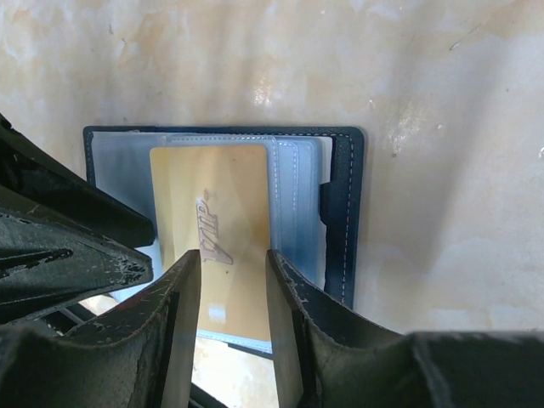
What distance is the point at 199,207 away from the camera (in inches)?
6.19

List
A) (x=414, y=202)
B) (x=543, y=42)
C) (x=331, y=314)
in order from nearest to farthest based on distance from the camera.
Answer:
1. (x=331, y=314)
2. (x=543, y=42)
3. (x=414, y=202)

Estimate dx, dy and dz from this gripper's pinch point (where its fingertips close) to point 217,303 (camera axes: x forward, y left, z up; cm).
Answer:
(1.6, 0.9, -2.3)

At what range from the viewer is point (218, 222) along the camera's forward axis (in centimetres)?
15.6

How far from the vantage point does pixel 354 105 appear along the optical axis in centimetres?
13.4

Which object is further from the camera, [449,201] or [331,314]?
[449,201]

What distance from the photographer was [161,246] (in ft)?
0.557

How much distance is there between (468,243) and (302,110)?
0.075 metres

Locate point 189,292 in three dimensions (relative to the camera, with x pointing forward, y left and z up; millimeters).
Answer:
(110, 25, -27)

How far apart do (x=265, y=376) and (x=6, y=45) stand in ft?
0.866

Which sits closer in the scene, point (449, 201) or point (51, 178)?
point (449, 201)

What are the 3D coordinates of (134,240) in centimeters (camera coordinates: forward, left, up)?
(17.7, 6.8, -1.8)

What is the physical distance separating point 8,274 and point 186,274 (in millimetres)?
77

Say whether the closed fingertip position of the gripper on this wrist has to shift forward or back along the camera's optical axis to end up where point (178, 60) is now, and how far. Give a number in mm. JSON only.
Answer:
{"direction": "forward", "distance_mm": 19}

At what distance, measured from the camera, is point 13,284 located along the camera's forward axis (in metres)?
0.139

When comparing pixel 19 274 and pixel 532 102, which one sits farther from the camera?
pixel 19 274

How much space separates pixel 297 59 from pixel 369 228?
6.9 centimetres

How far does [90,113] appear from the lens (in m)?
0.203

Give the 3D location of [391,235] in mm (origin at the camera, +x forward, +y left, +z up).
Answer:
(137, -43, -11)

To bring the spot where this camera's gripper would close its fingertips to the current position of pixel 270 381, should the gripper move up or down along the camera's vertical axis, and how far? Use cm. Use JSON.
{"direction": "down", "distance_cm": 6.4}

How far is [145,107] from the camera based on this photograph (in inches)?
7.17

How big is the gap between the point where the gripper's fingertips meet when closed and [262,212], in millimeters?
22

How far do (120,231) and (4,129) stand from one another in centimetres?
6.6

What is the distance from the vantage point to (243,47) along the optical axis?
0.495 feet

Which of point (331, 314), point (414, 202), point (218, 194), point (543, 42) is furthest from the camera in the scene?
point (218, 194)

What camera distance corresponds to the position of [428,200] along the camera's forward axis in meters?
0.129

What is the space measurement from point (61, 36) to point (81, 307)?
17.8 cm
